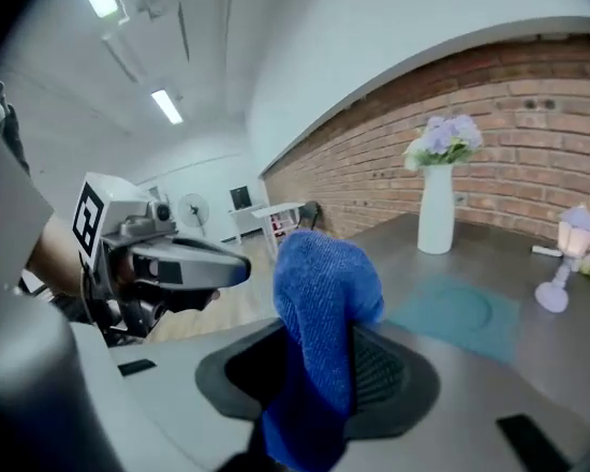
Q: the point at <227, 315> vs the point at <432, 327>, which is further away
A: The point at <227, 315>
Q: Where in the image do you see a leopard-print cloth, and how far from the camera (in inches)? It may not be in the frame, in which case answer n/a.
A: n/a
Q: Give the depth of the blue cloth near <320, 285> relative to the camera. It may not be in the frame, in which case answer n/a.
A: 3.3 in
